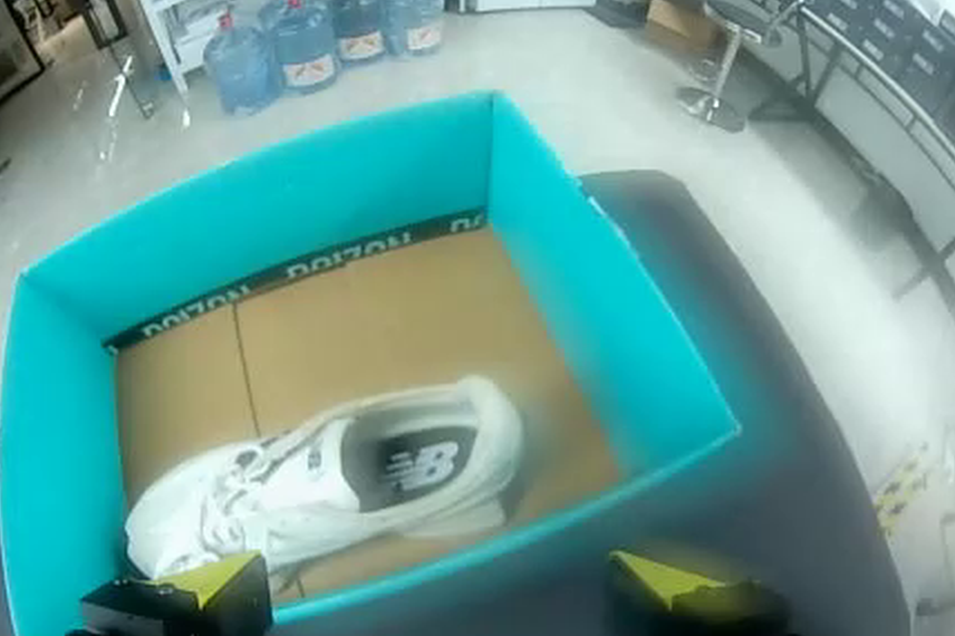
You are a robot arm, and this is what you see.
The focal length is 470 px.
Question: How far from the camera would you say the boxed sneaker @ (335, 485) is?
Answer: 22.8cm

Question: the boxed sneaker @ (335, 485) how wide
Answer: 7.3cm

